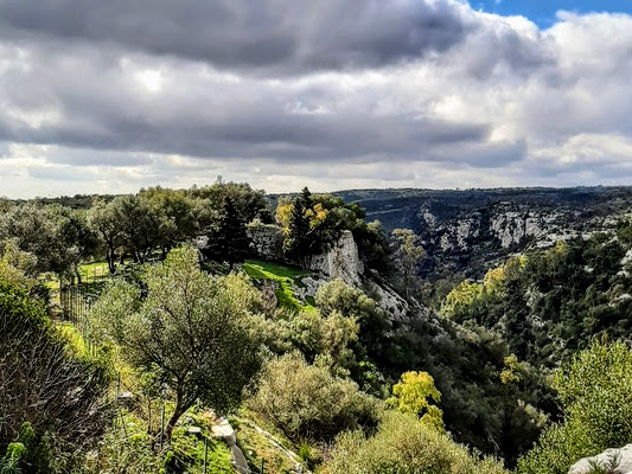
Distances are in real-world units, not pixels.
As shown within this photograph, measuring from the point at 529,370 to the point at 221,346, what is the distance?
7116cm

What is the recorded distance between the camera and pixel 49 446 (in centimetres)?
1298

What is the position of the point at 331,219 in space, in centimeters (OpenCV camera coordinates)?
(245, -273, 7664)

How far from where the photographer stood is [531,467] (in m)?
27.9

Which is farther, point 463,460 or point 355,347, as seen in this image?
point 355,347

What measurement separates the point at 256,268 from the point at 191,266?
51.4 m

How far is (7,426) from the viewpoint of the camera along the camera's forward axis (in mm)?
13660

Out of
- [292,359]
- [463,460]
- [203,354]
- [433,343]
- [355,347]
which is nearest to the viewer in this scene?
[203,354]

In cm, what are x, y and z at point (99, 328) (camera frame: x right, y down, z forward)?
(-825, 350, 1820)

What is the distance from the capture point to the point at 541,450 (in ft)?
97.9

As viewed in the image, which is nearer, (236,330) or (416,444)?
(236,330)

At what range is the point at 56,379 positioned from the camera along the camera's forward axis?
16729mm

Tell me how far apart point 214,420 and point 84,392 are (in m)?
7.60

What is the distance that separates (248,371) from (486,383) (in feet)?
192

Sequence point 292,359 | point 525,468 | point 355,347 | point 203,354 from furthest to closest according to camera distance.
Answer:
point 355,347 > point 292,359 > point 525,468 > point 203,354

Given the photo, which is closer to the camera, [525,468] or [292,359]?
[525,468]

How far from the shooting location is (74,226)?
50277mm

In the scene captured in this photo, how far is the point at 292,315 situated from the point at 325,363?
10.8 metres

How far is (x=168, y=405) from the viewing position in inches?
860

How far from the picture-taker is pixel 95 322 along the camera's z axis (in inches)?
718

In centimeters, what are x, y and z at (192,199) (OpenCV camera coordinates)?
(-2041, -616, 7924)

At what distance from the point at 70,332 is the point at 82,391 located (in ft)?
32.5

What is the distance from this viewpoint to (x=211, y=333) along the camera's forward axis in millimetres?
17157
